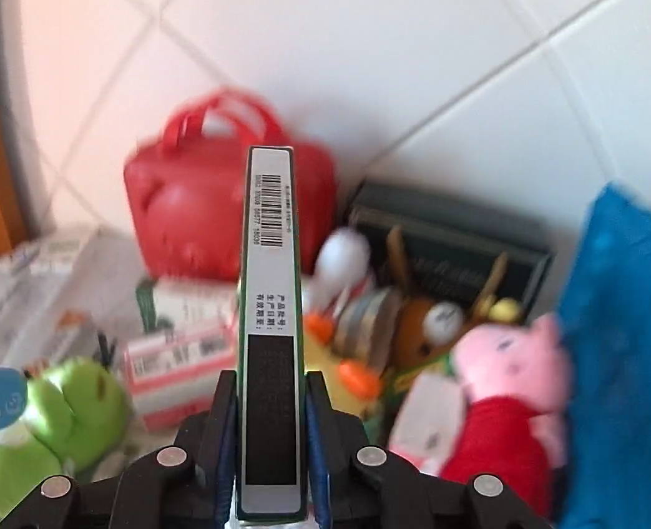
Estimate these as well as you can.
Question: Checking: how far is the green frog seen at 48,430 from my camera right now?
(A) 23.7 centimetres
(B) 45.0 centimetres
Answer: A

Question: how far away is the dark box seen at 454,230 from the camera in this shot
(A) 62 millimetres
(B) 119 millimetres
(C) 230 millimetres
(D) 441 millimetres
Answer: D

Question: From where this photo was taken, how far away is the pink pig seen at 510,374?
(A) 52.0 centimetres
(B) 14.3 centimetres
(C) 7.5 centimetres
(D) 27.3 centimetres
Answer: D

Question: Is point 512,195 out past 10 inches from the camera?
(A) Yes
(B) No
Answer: A

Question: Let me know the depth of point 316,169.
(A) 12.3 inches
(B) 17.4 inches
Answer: B

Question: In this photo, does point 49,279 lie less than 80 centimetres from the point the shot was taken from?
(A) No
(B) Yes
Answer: B

